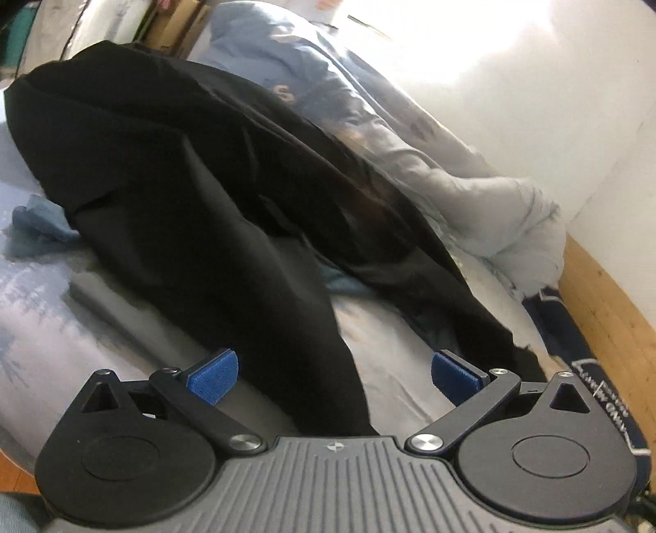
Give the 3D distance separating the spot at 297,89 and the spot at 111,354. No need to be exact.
Approx. 30 inches
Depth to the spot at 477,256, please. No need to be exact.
Approx. 40 inches
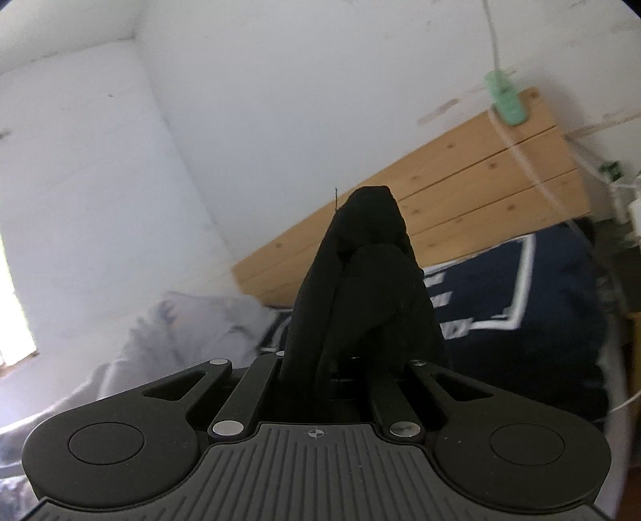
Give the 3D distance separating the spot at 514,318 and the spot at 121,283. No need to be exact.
Approx. 56 inches
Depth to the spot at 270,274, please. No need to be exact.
Approx. 50 inches
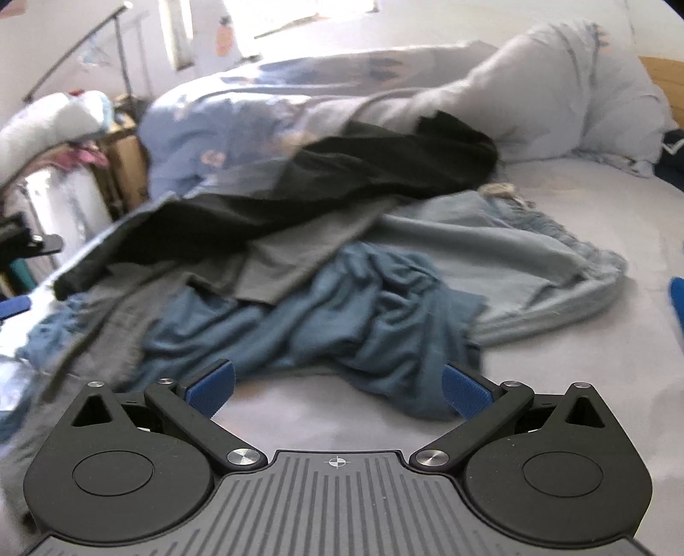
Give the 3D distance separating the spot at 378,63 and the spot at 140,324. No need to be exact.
Approx. 31 inches
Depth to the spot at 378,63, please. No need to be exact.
Approx. 26 inches
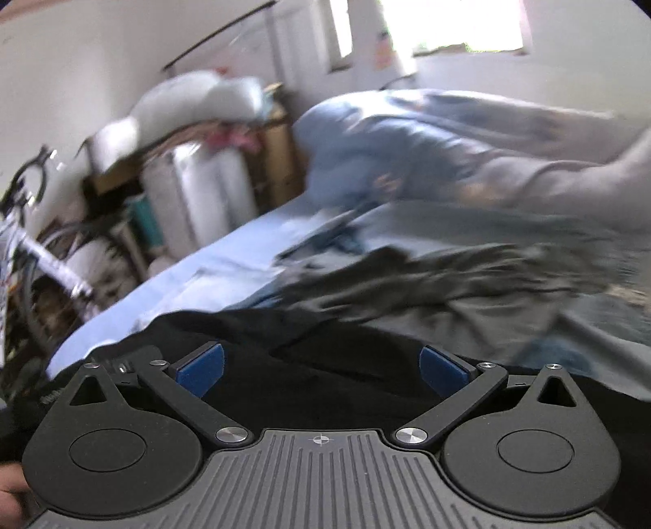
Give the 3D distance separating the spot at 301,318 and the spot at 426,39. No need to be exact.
Approx. 51 inches
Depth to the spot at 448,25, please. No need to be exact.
Approx. 34 inches
